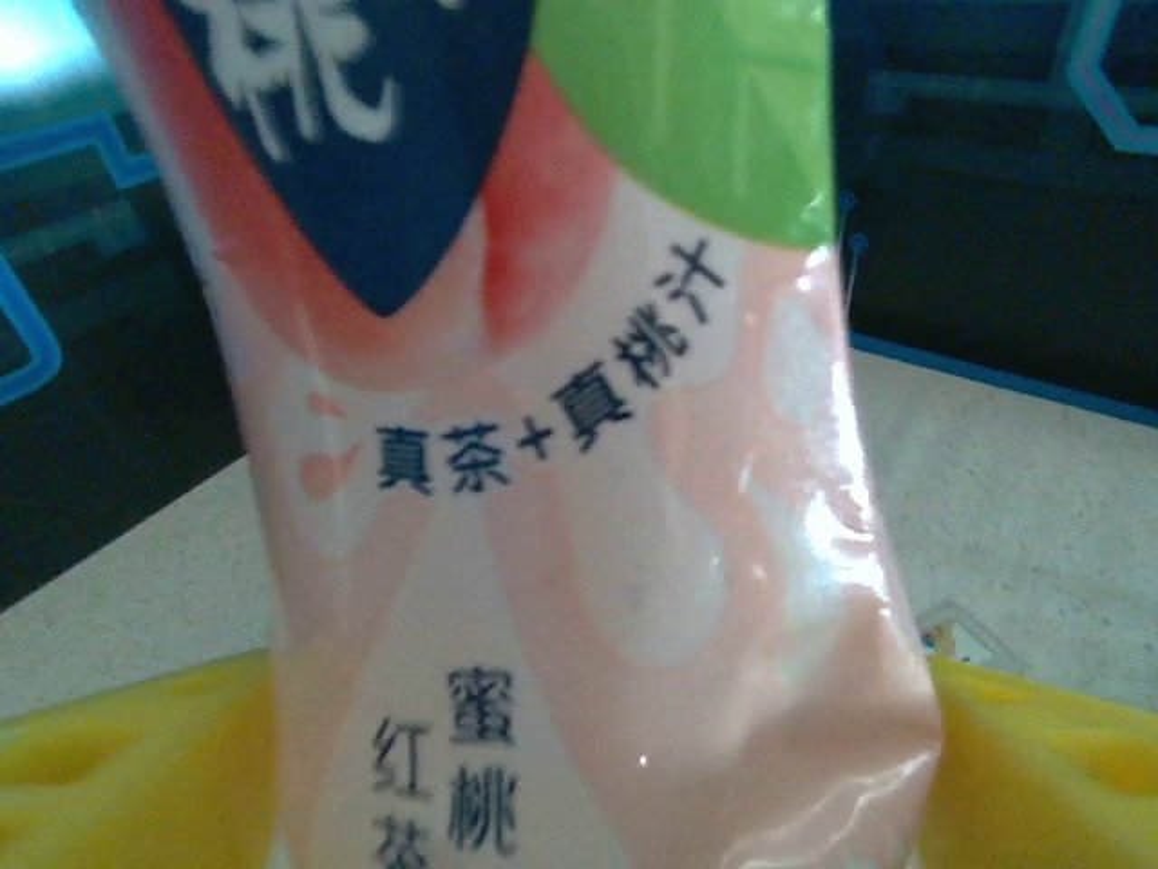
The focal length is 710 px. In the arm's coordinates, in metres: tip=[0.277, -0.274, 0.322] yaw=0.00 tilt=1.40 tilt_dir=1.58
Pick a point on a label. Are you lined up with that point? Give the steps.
Label: pixel (579, 455)
Going straight down, the gripper lands at: (588, 692)
Gap right in the picture ≈ 0.001 m
Gap up in the picture ≈ -0.002 m
Picture right, in the arm's axes = (cos(yaw), sin(yaw)) = (cos(0.00), sin(0.00)) = (1.000, 0.000)
Picture up, in the arm's axes = (-sin(yaw), cos(yaw)) = (0.000, 1.000)
Move = gap right · picture right + gap up · picture up = 0.001 · (1.000, 0.000) + (-0.002) · (0.000, 1.000) = (0.001, -0.002) m
Target = tip + move = (0.277, -0.274) + (0.001, -0.002) = (0.278, -0.276) m
Length of the move = √(0.001² + (-0.002)²) = 0.002 m
Lined up (within 0.02 m)? 0.002 < 0.02, so yes
